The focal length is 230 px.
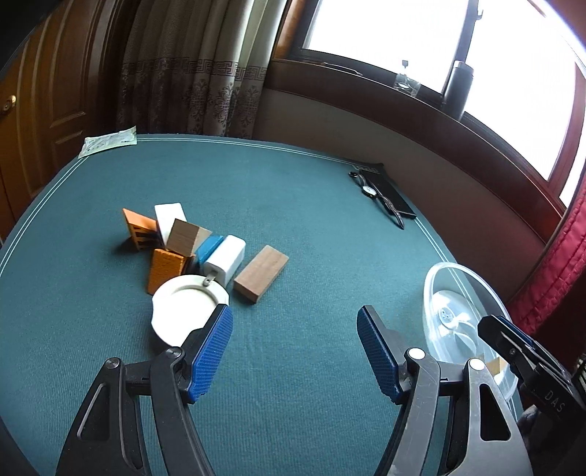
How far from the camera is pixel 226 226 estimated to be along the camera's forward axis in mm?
261

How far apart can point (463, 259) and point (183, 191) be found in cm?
75.5

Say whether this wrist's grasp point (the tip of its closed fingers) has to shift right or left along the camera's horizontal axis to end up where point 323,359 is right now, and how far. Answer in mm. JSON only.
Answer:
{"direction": "right", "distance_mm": 27}

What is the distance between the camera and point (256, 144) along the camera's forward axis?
18.50 inches

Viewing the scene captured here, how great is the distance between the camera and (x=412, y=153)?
1.684 ft

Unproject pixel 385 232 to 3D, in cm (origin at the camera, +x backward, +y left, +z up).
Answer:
(-34.6, -15.0, 2.5)

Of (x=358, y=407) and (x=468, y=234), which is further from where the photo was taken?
(x=468, y=234)

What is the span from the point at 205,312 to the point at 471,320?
0.359 meters

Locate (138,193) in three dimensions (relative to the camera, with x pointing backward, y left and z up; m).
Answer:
(-0.261, 0.221, 0.079)

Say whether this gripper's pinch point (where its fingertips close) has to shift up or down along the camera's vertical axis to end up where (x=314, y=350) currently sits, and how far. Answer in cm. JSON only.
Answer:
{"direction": "down", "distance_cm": 5.4}

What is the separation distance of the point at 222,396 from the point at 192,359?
3.77 inches

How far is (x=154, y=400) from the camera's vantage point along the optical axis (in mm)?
46

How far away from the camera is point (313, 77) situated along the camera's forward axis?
52.3cm

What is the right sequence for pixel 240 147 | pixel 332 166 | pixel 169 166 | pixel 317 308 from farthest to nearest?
1. pixel 332 166
2. pixel 240 147
3. pixel 169 166
4. pixel 317 308

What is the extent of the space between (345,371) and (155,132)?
2.925 feet

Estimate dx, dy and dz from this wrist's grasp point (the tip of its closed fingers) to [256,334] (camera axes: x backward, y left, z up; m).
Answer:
(-0.049, 0.031, -0.038)

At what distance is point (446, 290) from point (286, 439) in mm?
299

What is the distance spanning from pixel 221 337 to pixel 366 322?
70mm

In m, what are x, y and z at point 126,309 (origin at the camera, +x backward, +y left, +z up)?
(-0.154, 0.147, -0.055)

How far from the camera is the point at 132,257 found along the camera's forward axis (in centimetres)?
19.1

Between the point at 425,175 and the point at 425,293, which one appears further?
the point at 425,175

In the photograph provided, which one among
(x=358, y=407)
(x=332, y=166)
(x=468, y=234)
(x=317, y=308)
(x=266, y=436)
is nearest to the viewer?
(x=266, y=436)

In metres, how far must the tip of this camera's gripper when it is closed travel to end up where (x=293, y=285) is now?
0.096

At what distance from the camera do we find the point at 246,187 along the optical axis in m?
0.333

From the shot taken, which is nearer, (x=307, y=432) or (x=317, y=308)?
(x=307, y=432)

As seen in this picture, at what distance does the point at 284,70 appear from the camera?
1.786 feet

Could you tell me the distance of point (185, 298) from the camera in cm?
16.3
